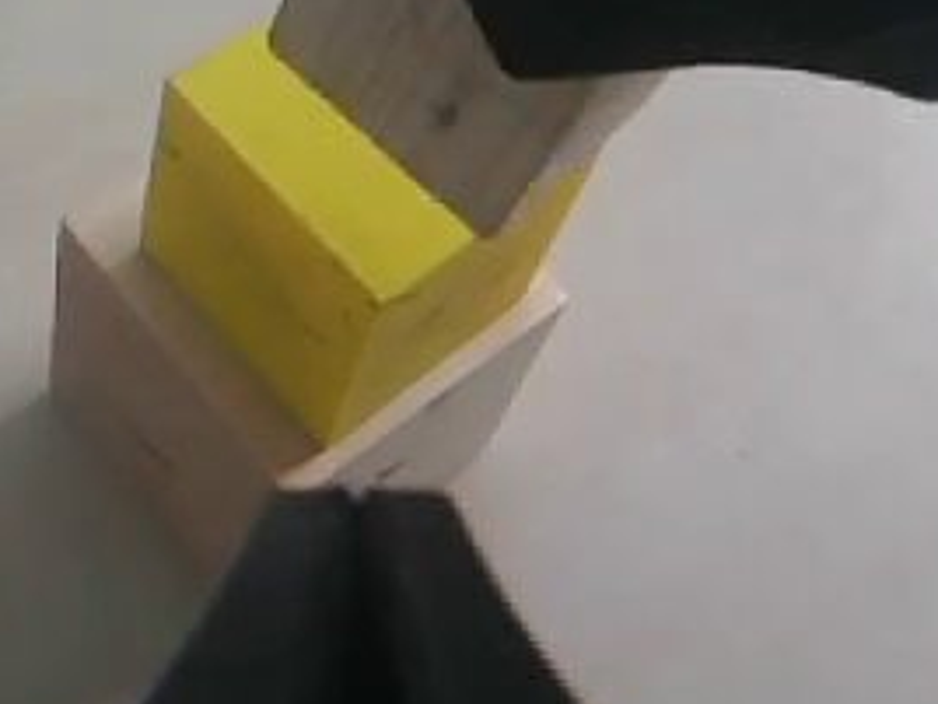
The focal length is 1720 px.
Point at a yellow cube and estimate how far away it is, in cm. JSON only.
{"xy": [316, 257], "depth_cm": 30.6}
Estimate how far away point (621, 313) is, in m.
0.47
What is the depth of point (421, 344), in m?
0.34
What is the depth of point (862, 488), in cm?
45.1
